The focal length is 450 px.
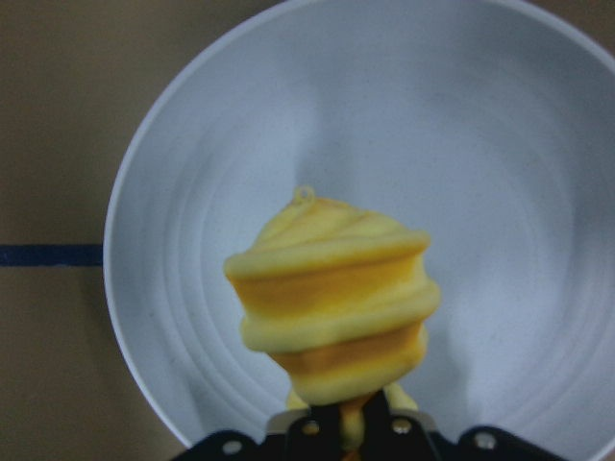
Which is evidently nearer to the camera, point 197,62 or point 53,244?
point 197,62

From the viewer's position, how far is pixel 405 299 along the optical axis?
113mm

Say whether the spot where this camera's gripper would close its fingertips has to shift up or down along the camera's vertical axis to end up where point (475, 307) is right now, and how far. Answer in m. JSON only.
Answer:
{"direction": "up", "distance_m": 0.027}

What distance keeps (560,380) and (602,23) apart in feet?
0.430

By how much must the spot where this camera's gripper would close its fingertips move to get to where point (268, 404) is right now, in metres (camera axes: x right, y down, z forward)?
(-0.030, 0.020, 0.038)

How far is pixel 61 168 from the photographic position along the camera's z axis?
0.606ft

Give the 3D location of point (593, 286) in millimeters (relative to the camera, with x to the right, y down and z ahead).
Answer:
(106, 21, 166)

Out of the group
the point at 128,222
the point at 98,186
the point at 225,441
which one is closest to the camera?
the point at 225,441

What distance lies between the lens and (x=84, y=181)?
18.5cm

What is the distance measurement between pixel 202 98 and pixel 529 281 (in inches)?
5.49

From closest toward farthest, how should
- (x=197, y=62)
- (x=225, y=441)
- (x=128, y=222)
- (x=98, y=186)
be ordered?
(x=225, y=441) → (x=197, y=62) → (x=128, y=222) → (x=98, y=186)

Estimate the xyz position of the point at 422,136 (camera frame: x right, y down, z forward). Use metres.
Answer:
(0.041, -0.034, 0.164)

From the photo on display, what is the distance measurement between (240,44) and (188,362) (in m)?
0.126

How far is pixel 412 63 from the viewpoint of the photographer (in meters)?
0.155

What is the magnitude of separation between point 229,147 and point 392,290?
88mm

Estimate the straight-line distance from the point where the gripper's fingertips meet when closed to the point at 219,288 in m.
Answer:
0.066

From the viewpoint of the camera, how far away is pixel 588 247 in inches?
6.46

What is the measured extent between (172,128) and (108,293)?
0.065 m

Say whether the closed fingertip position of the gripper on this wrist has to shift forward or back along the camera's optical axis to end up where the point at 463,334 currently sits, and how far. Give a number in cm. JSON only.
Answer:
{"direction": "forward", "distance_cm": 2.3}

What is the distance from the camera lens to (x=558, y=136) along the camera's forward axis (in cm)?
15.7

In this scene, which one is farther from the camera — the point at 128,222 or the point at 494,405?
the point at 494,405

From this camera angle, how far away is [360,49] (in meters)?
0.153

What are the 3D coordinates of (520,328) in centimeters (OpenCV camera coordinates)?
(8.5, 4.0, 17.9)

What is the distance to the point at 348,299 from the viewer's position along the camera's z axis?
0.110 m

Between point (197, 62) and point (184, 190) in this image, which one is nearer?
point (197, 62)

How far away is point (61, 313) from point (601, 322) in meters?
0.225

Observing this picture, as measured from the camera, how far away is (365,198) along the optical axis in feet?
0.566
